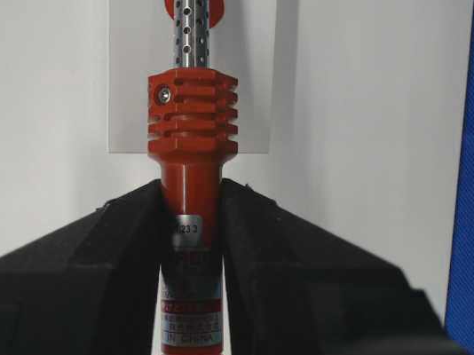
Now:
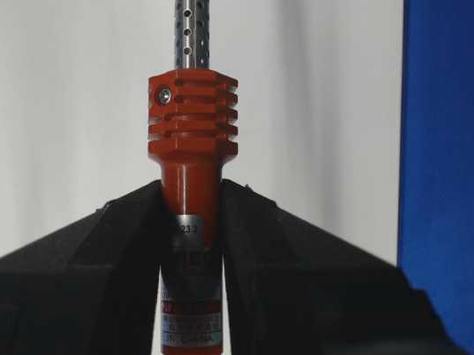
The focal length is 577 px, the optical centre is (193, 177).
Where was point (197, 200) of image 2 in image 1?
moved
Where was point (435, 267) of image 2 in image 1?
out of view
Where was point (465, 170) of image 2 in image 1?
out of view
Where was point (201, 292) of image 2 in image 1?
moved
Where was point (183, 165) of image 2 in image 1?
moved
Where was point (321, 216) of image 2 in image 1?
out of view
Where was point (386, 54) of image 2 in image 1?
[434, 260]
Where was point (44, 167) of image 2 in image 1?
out of view
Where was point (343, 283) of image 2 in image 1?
on the gripper
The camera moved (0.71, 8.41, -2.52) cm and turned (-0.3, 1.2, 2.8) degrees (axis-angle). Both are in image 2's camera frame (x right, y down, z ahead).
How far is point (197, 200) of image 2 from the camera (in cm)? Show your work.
Same point in image 1: it moved, so can't triangulate
Depth by eye ≈ 14.8 cm
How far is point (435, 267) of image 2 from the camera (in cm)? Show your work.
Same point in image 1: out of view, so can't triangulate
Depth by eye ≈ 29.4 cm
